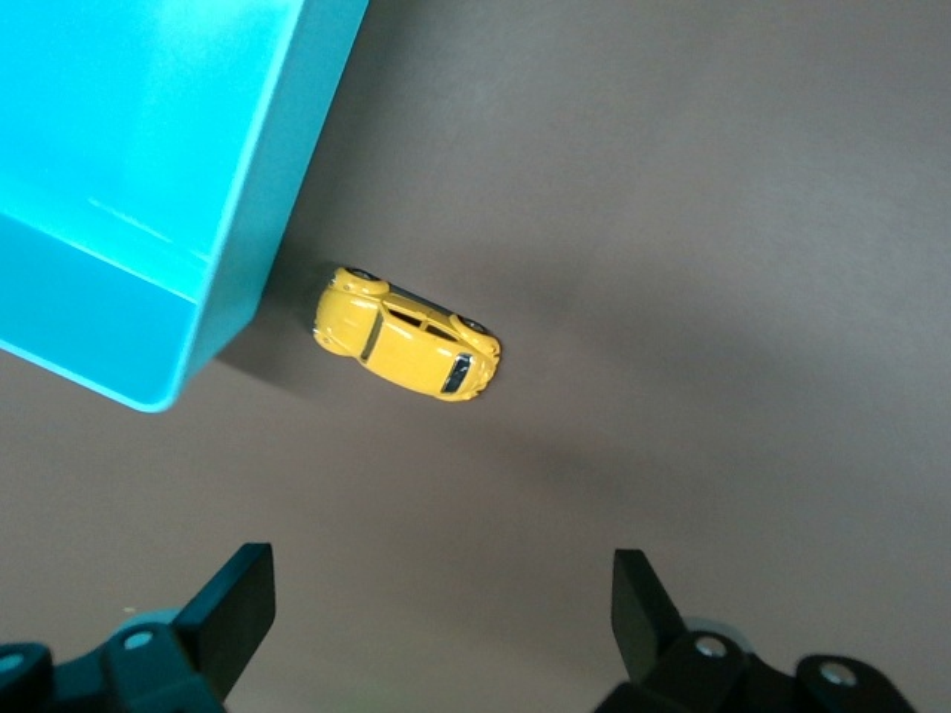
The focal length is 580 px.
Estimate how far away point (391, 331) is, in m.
0.306
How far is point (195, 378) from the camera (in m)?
0.355
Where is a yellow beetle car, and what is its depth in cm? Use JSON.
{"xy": [407, 336], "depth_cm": 30.5}
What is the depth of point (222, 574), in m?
0.132
